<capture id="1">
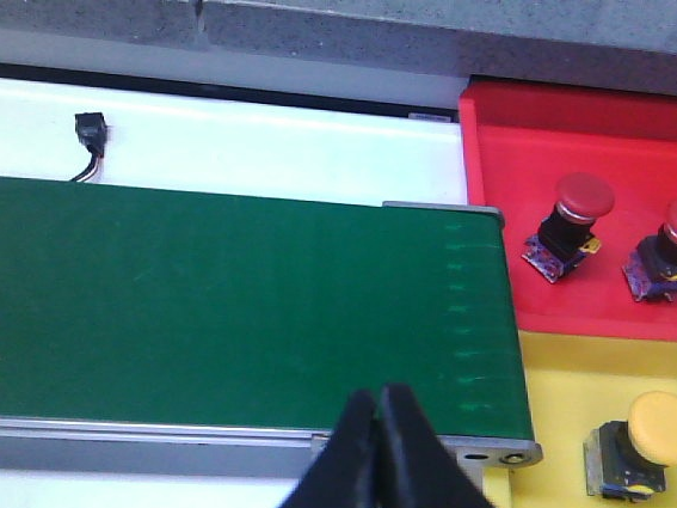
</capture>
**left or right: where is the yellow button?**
right

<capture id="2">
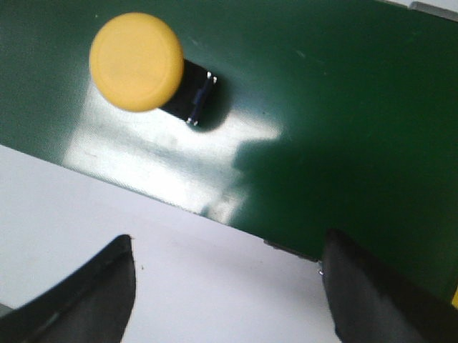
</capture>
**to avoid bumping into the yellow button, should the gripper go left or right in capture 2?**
right

